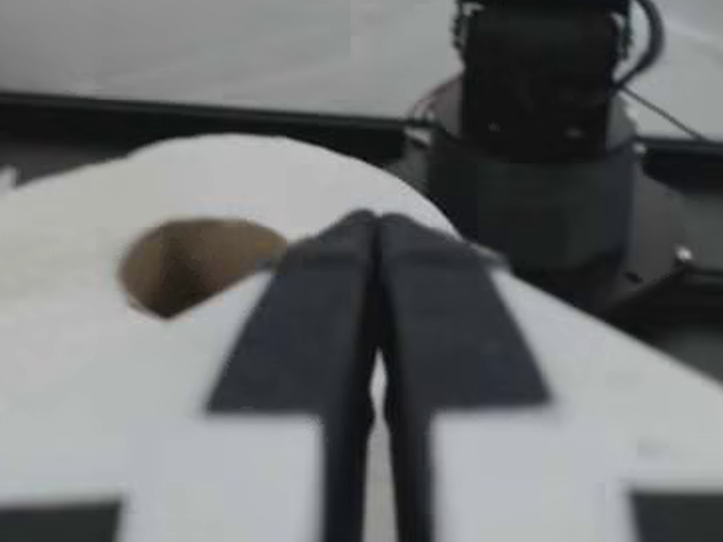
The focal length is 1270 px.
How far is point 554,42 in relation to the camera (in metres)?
0.512

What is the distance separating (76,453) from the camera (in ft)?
0.224

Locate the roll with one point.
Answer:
(114, 295)

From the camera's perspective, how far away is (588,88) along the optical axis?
20.65 inches

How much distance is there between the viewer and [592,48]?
51.3 cm

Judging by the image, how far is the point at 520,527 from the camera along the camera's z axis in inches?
2.44

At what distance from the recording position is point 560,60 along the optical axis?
516 millimetres

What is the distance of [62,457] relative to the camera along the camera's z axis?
0.068m

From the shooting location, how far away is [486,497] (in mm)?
64
